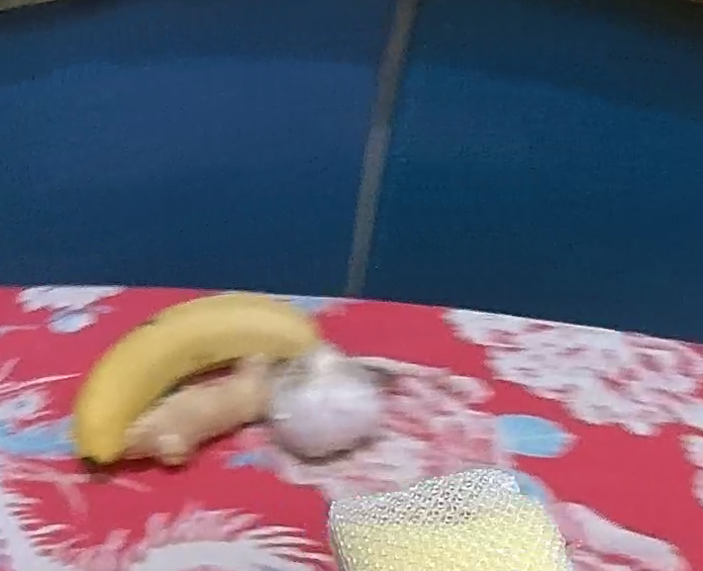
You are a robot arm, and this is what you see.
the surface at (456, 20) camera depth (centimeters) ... 44.7
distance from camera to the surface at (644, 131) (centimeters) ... 51.3
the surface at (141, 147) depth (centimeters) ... 46.3
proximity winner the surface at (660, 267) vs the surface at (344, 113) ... surface at (344, 113)
